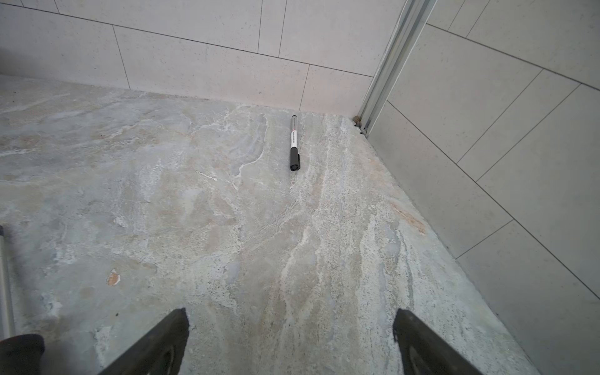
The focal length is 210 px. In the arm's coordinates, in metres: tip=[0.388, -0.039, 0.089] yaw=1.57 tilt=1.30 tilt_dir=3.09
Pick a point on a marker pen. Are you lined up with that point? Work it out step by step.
Marker pen: at (294, 157)
Going straight down, the gripper lands at: (273, 355)
Offset right in the picture ≈ 0.011 m
Offset up in the picture ≈ 0.213 m
Picture right, in the arm's axes = (cos(yaw), sin(yaw)) = (cos(1.57), sin(1.57)) = (0.001, 1.000)
Picture up, in the arm's axes = (-sin(yaw), cos(yaw)) = (-1.000, 0.001)
Move = offset right * picture right + offset up * picture up = 0.011 * (0.001, 1.000) + 0.213 * (-1.000, 0.001) = (-0.213, 0.011) m
New position = tip + move = (0.388, -0.039) + (-0.213, 0.011) = (0.175, -0.028) m
Distance to move = sqrt((-0.213)^2 + 0.011^2) = 0.213 m
Lined up (within 0.02 m)? 0.213 >= 0.02, so no
